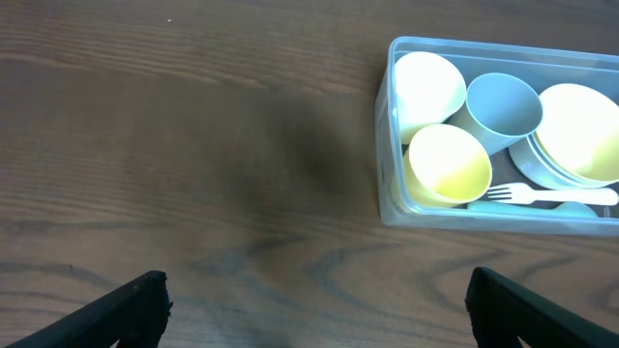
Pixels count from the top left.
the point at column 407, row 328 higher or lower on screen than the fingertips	lower
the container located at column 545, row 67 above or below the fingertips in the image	above
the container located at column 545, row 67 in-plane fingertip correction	right 25.5 cm; up 2.8 cm
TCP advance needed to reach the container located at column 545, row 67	28.7 cm
